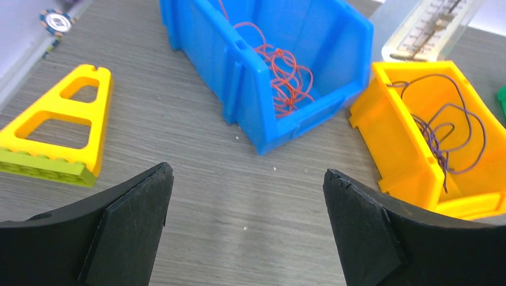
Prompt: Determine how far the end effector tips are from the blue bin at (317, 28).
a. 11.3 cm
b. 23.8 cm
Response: b

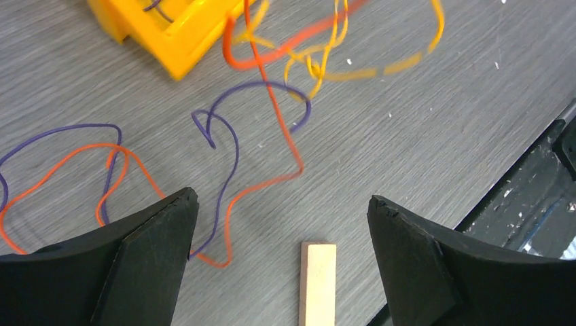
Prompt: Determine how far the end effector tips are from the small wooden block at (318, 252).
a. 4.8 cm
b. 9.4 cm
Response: b

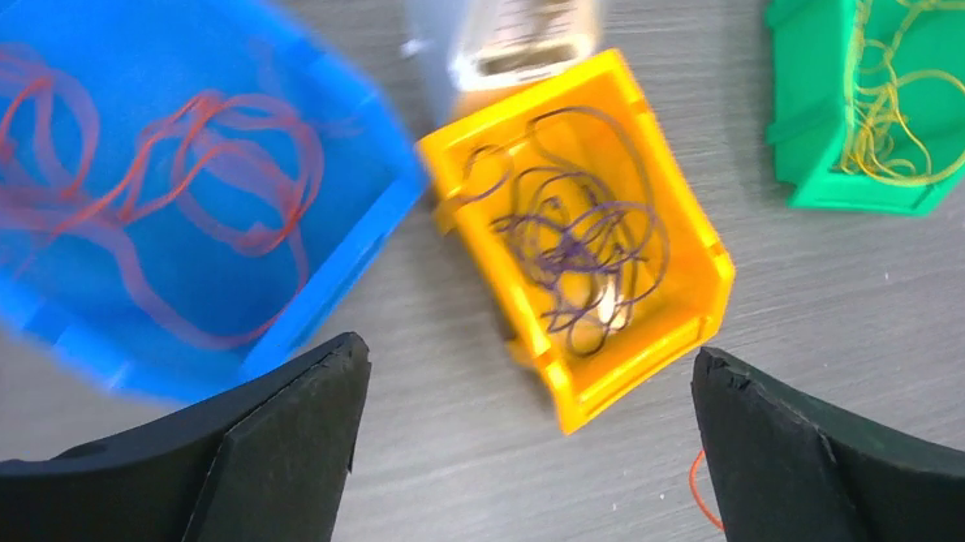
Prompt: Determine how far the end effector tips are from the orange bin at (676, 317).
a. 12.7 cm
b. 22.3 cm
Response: b

